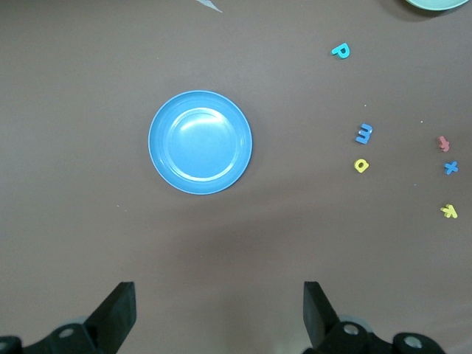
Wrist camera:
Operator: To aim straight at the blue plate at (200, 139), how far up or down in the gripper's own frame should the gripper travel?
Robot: That's 10.6cm up, gripper frame.
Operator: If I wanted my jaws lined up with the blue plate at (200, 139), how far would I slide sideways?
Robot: 6.4cm to the left, roughly.
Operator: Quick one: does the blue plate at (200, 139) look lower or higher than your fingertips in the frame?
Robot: The blue plate at (200, 139) is higher in the frame.
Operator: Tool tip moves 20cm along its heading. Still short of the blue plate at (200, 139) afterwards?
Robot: Yep
